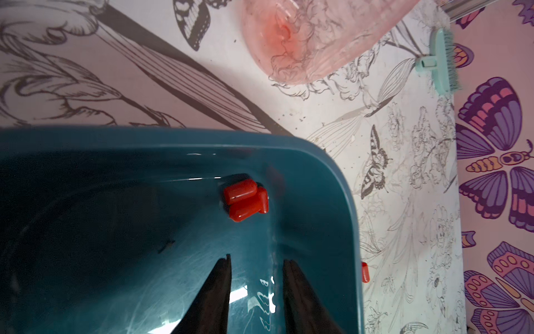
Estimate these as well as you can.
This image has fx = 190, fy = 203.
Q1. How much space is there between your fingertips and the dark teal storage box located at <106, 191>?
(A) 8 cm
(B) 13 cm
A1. A

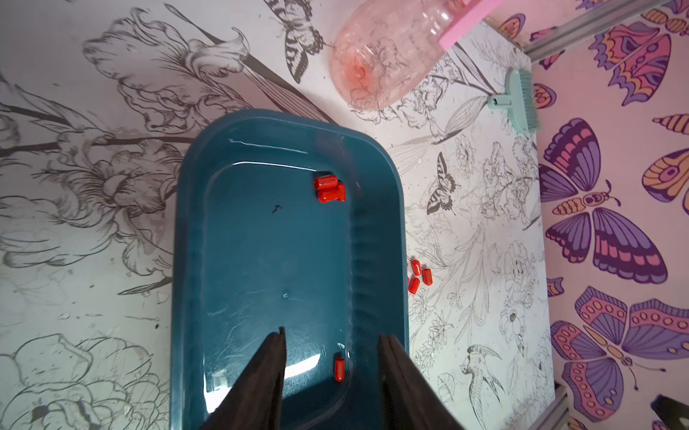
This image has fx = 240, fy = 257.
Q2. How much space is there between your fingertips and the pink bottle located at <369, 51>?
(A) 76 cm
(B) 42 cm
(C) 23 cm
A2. C

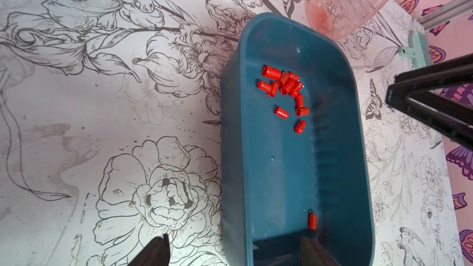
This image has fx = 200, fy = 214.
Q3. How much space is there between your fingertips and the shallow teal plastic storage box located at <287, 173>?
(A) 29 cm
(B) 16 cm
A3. B

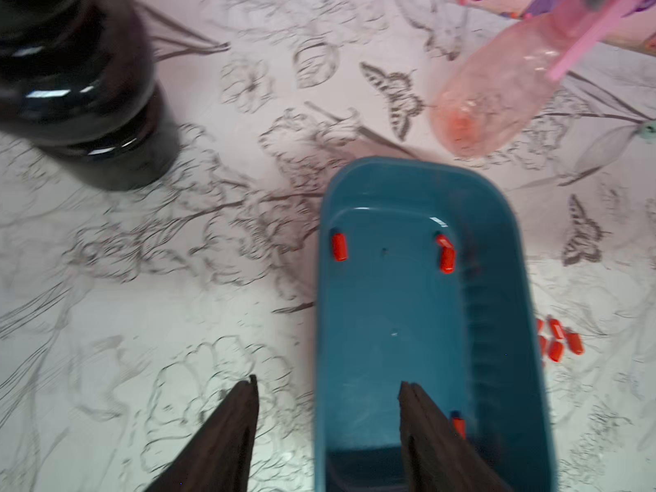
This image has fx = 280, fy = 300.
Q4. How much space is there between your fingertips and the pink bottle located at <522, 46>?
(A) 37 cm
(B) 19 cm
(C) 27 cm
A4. C

